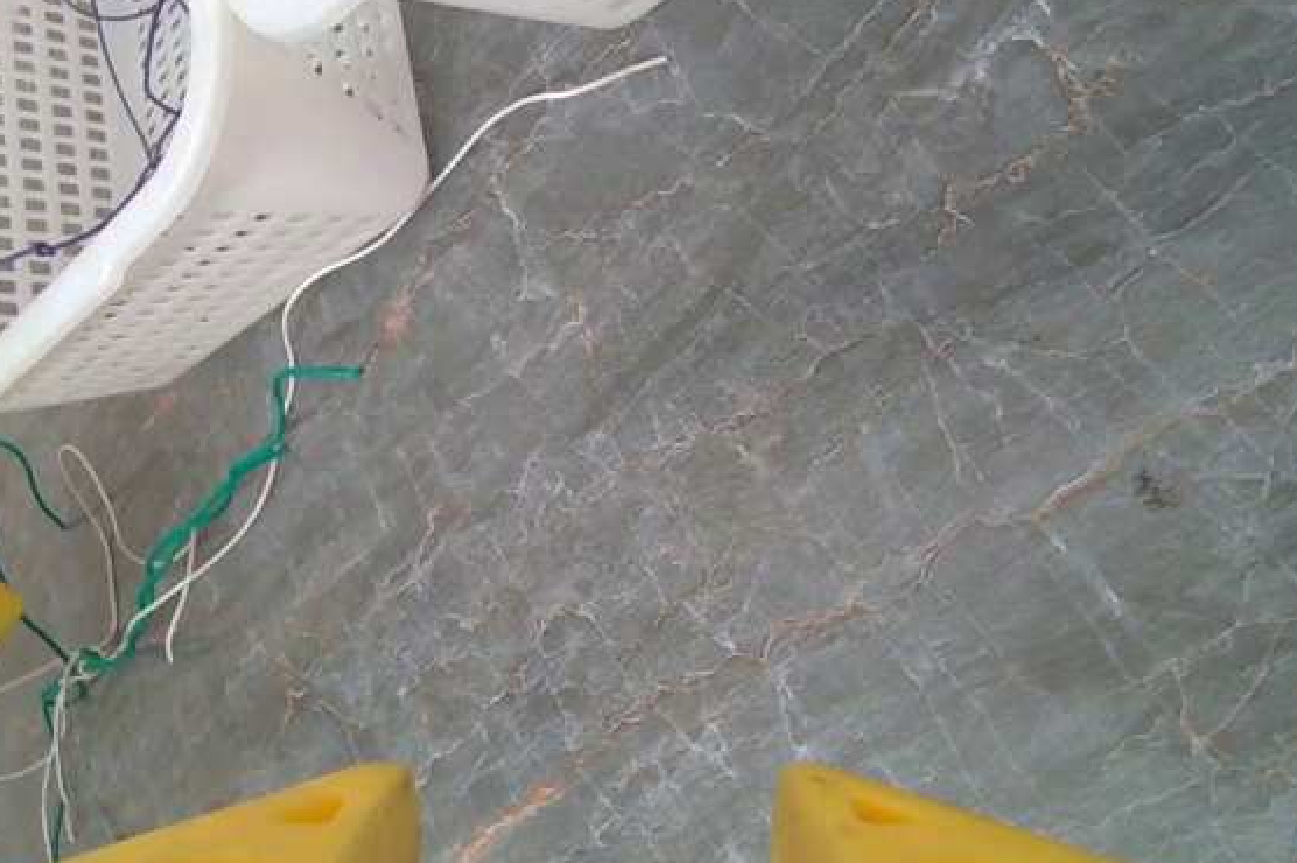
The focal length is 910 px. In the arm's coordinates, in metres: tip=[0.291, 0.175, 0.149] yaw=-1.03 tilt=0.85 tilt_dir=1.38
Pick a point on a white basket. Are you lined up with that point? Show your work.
White basket: at (1, 143)
Going straight down, the gripper lands at: (996, 660)
Gap right in the picture: about -0.395 m
Gap up in the picture: about 0.201 m
Picture right, in the arm's axes = (cos(yaw), sin(yaw)) = (cos(-1.03), sin(-1.03)) = (0.515, -0.857)
Picture up, in the arm's axes = (-sin(yaw), cos(yaw)) = (0.857, 0.515)
Move = gap right * picture right + gap up * picture up = -0.395 * (0.515, -0.857) + 0.201 * (0.857, 0.515) = (-0.031, 0.442) m
Goal = tip + move = (0.291, 0.175) + (-0.031, 0.442) = (0.260, 0.617) m
Distance to move = sqrt((-0.031)^2 + 0.442^2) = 0.443 m
Lined up (within 0.02 m)? 0.443 >= 0.02, so no
